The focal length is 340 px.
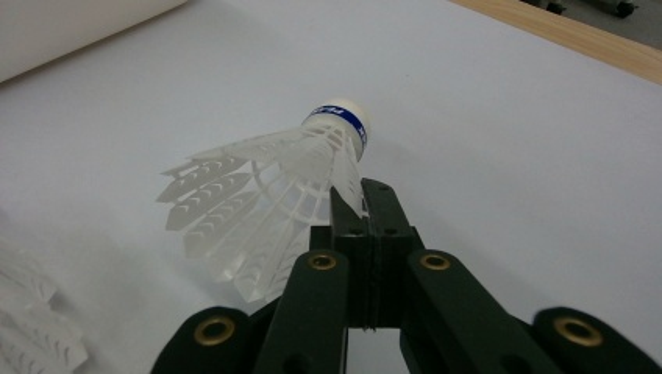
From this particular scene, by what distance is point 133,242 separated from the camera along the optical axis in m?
0.140

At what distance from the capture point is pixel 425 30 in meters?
0.246

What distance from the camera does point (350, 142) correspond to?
0.112m

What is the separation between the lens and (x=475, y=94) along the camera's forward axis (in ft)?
0.679

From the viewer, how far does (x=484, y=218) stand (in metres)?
0.155

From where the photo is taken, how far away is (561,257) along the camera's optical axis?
145mm

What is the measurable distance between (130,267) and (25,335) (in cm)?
3.7

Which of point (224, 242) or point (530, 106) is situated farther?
point (530, 106)

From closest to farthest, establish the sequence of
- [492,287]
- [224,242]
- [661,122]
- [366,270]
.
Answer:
1. [366,270]
2. [224,242]
3. [492,287]
4. [661,122]

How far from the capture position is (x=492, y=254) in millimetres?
145

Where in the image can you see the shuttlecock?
(266, 194)

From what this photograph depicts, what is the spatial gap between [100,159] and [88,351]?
90 mm

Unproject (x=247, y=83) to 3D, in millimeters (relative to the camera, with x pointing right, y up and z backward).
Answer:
(-50, 62, -203)

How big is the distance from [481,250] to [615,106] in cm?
14.6

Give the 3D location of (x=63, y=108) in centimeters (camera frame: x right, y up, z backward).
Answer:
(-14.6, 4.3, -18.4)

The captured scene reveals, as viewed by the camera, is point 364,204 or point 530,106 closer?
point 364,204

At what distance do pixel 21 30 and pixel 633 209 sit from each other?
1.053 ft

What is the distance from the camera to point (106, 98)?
0.189 metres
